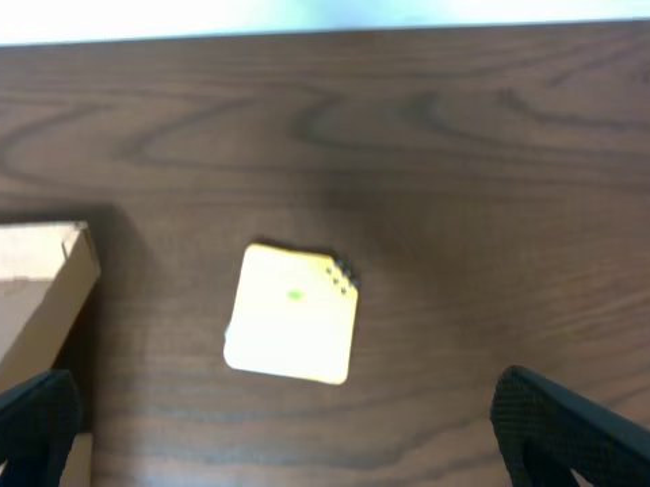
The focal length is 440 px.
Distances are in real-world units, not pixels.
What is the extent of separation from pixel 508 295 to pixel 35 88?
1.313 ft

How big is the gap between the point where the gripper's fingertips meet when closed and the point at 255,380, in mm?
209

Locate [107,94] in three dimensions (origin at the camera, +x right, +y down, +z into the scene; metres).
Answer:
(-0.177, -0.122, 0.340)

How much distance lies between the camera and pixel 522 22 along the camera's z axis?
0.386 m

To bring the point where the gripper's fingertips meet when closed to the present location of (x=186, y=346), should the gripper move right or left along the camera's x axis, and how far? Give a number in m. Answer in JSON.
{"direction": "left", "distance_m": 0.085}

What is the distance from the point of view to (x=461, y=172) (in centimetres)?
34.5

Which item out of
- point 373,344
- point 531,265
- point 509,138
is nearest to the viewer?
point 373,344

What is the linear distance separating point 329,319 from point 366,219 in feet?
0.268

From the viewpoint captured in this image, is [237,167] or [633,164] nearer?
[237,167]

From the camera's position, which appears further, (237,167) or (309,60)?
(309,60)

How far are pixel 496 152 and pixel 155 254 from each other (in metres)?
0.270

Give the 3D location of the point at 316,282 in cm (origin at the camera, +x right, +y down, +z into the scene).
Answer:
(-0.7, 2.6, 30.0)

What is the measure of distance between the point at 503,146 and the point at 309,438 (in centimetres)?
25.9

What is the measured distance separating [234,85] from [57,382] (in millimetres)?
309

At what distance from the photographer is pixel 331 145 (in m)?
0.343

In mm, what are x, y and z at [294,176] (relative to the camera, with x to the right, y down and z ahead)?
(-24, -51, 334)

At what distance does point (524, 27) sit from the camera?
387mm

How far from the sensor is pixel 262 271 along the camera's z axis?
0.979ft

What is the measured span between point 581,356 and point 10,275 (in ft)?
1.283

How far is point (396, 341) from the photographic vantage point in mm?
307

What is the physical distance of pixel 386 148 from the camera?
34.6 cm

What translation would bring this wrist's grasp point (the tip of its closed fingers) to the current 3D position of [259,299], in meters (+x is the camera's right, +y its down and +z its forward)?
(-0.035, 0.003, 0.198)

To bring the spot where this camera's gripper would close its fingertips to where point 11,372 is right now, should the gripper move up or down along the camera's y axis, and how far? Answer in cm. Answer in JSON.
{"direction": "down", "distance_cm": 3.2}

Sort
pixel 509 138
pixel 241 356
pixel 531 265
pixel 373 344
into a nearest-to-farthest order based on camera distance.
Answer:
pixel 241 356 < pixel 373 344 < pixel 531 265 < pixel 509 138

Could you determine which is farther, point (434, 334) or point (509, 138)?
point (509, 138)

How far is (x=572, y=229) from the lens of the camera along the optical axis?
0.340 meters

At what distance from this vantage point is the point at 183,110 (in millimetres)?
341
